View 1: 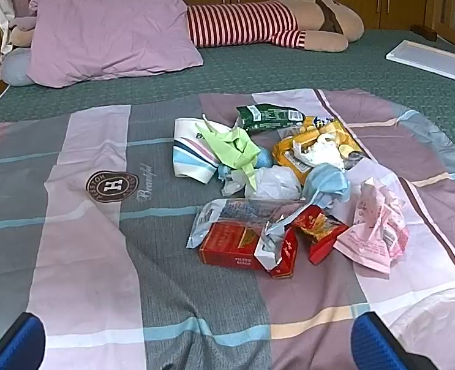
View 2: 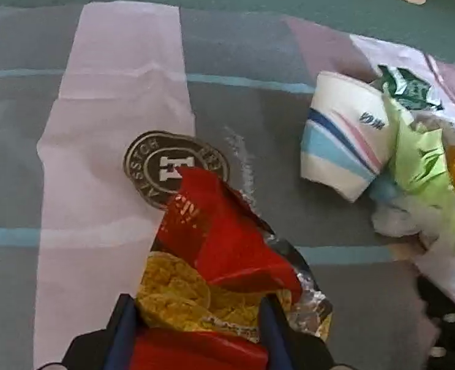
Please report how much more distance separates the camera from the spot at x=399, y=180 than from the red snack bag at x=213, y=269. The spot at x=399, y=180 is 16.3 centimetres farther back.
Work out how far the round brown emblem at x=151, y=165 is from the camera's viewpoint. Its depth is about 28.7 centimetres.
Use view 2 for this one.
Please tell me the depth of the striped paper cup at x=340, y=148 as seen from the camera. The depth is 27.8 centimetres.
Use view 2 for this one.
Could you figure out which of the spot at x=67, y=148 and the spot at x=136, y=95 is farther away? I think the spot at x=136, y=95.
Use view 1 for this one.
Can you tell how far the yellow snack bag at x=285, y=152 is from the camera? 52.4 centimetres or so.
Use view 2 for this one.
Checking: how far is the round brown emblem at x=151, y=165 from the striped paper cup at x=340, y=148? I get 14.5 centimetres.
